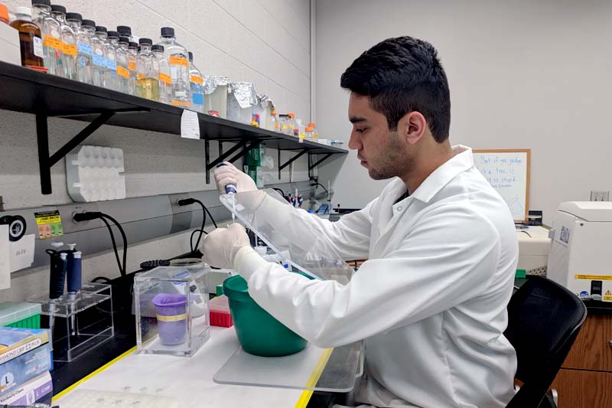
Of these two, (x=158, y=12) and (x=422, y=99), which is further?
(x=158, y=12)

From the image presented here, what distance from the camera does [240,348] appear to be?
3.34 feet

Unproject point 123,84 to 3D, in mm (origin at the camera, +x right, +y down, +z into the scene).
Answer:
(-479, -313, 1055)

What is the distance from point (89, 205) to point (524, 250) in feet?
7.01

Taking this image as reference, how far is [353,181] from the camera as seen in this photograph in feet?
11.8

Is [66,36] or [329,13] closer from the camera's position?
[66,36]

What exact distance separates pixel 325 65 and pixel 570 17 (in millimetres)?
1917

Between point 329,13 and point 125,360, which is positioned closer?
point 125,360

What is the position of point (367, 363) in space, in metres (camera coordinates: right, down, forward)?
(0.17, 0.44, 1.10)

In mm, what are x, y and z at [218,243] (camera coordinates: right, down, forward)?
(-243, 110, 1115)

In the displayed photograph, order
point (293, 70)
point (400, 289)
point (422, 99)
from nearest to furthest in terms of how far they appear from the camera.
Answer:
point (400, 289) < point (422, 99) < point (293, 70)

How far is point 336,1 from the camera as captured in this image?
350cm

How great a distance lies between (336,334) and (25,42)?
833 mm

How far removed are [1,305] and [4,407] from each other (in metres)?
0.32

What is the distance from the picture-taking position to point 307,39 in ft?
11.2

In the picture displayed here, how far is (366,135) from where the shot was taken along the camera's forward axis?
1.07 meters

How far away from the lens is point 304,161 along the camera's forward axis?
3.36m

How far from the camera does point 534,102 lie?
10.4ft

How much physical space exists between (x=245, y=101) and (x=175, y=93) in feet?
1.41

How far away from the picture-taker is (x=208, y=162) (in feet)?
6.17

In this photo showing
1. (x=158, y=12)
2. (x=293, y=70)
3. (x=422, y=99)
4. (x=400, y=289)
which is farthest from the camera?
(x=293, y=70)

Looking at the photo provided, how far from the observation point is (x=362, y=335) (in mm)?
848

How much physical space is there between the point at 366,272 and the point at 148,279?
0.56 meters
